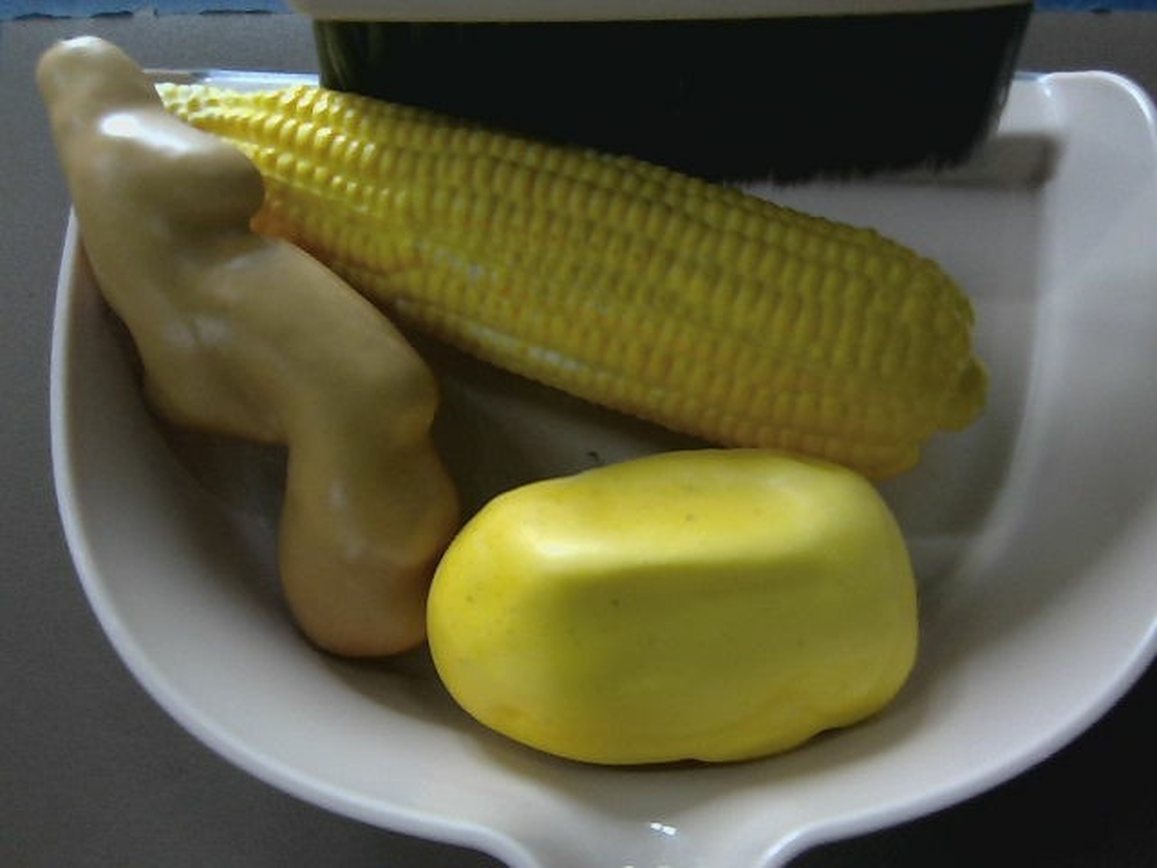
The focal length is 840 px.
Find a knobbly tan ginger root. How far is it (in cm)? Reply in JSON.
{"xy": [253, 364], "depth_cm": 15.6}
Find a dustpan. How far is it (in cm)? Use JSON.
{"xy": [1065, 545], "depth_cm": 17.5}
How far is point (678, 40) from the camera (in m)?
0.173
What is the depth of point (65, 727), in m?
0.199
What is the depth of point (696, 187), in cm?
16.3
